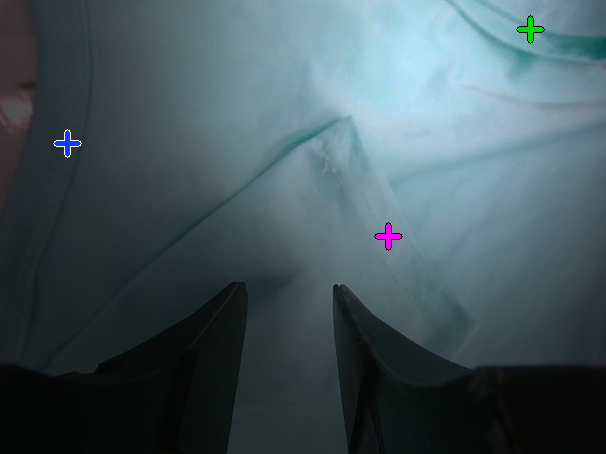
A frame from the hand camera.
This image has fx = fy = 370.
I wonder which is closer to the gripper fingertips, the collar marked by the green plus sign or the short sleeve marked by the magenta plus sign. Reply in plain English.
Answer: When the collar marked by the green plus sign and the short sleeve marked by the magenta plus sign are compared by distance to the fingertips, the closer is the short sleeve.
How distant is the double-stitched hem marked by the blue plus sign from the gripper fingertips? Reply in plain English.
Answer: The double-stitched hem marked by the blue plus sign sits 9 centimetres from the gripper's fingertips.
